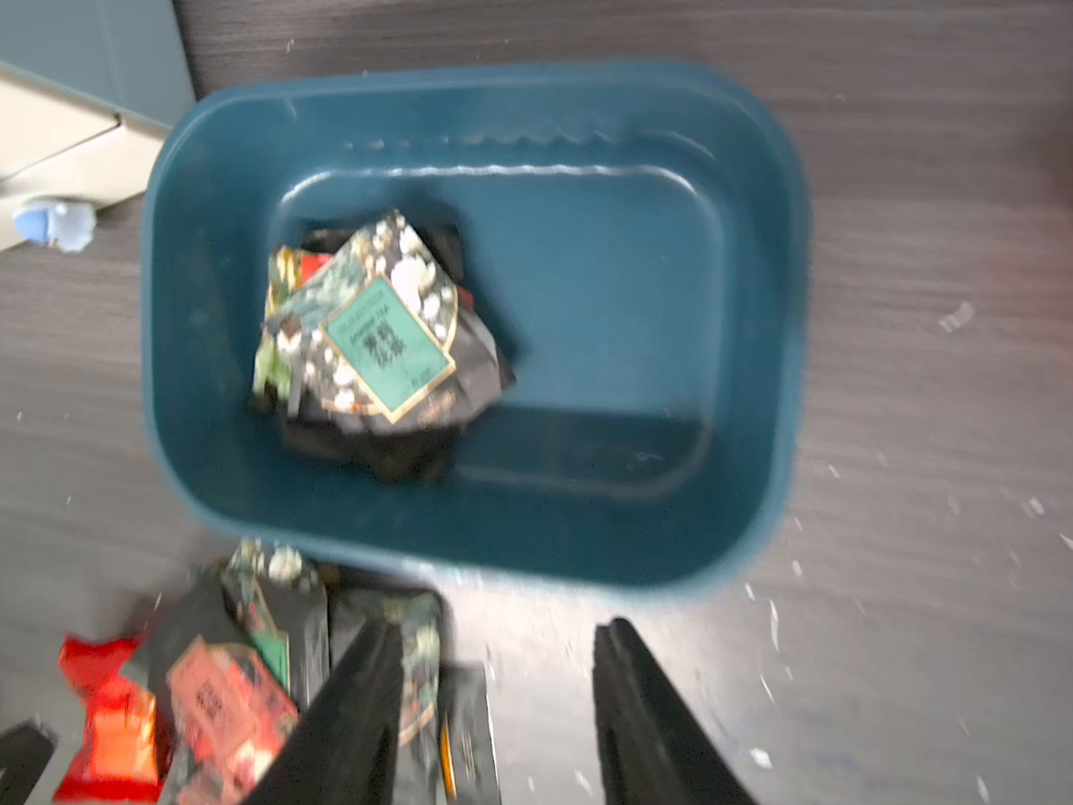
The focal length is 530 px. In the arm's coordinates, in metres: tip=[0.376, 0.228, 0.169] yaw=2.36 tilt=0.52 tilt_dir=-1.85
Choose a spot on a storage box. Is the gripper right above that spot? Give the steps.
Storage box: pixel (482, 75)
Spot straight below the gripper: (606, 455)
Gap right in the image ≈ -0.036 m
Gap up in the image ≈ 0.132 m
Image right, in the arm's axes = (cos(yaw), sin(yaw)) = (cos(2.36), sin(2.36)) = (-0.710, 0.704)
Image up, in the arm's axes = (-sin(yaw), cos(yaw)) = (-0.704, -0.710)
Move = gap right × image right + gap up × image up = -0.036 × (-0.710, 0.704) + 0.132 × (-0.704, -0.710) = (-0.067, -0.119) m
Target = tip + move = (0.376, 0.228) + (-0.067, -0.119) = (0.309, 0.109) m
Distance to move = √((-0.067)² + (-0.119)²) = 0.137 m
Lined up (within 0.02 m)? 0.137 ≥ 0.02, so no
